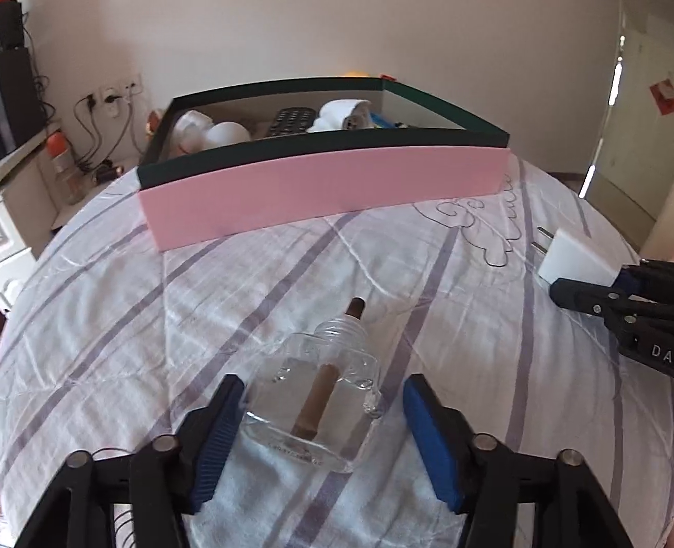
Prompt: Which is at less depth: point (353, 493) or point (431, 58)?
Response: point (353, 493)

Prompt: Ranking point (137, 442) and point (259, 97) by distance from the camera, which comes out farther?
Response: point (259, 97)

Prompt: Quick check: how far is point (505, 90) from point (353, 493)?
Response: approx. 210.6 cm

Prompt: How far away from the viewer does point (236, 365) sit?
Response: approx. 12.6 cm

